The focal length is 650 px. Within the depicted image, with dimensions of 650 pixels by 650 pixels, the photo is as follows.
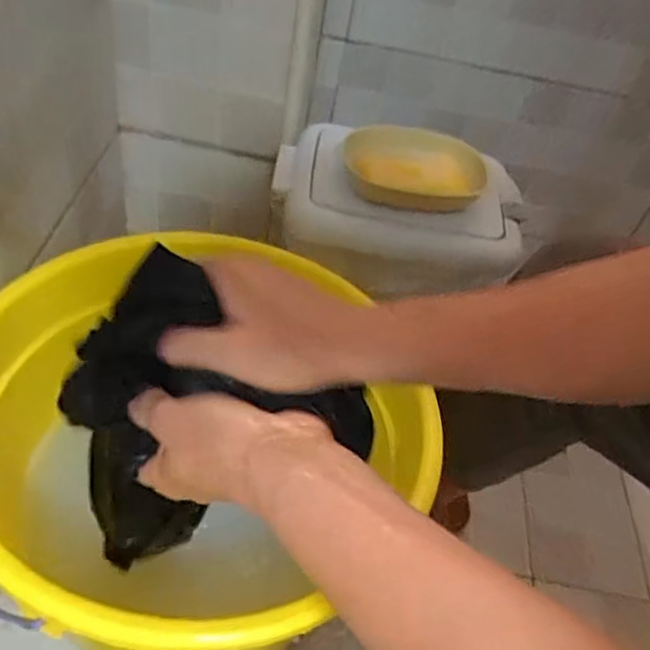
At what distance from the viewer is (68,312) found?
0.56 metres

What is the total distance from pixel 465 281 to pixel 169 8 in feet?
1.35

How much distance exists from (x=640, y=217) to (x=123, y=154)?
0.86m

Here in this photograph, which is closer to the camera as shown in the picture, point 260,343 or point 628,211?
point 260,343

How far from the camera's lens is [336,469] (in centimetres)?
29.6

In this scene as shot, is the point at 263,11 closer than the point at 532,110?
Yes

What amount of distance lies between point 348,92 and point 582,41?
0.36m

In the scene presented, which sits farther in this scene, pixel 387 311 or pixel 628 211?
pixel 628 211

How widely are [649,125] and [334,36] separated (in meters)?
0.52

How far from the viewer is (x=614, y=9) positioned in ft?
3.09

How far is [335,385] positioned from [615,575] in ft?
2.14

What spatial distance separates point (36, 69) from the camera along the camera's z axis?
63.0 cm

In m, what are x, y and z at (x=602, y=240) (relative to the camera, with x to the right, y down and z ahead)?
(0.489, -0.149, 1.163)

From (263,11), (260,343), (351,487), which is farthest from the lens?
(263,11)

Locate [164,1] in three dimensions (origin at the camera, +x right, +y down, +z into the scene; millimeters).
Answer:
(-161, -325, 651)

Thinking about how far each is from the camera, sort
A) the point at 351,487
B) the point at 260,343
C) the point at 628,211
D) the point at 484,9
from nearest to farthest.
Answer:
the point at 351,487 → the point at 260,343 → the point at 484,9 → the point at 628,211

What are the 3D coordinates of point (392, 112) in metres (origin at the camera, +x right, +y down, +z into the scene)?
(0.111, -0.350, 1.079)

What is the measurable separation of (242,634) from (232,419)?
152 millimetres

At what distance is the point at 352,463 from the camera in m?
0.30

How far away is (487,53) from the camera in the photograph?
101.5 cm

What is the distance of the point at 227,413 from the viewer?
1.010 feet

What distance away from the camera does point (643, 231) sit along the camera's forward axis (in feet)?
3.73

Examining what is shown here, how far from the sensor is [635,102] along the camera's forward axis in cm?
102.4
